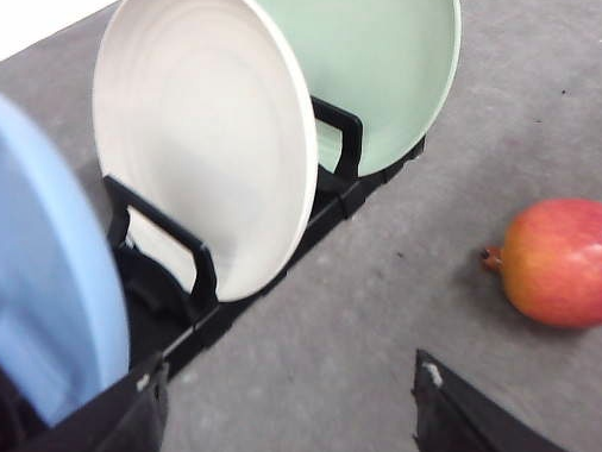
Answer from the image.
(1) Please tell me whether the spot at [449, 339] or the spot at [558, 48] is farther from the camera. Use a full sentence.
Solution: Between the spot at [558, 48] and the spot at [449, 339], the one that lies farther from the camera is the spot at [558, 48].
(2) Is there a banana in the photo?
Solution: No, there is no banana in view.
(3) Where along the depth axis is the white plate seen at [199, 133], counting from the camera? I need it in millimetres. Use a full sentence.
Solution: The distance between the lens and the white plate seen at [199, 133] is 371 mm.
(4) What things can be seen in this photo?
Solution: There are blue, white and pale green plates in a black rack, a red and yellow pomegranate, and a gripper's dark fingers above a grey surface.
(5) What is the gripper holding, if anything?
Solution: The gripper doesn't appear to be holding anything, as the space between its fingers is empty.
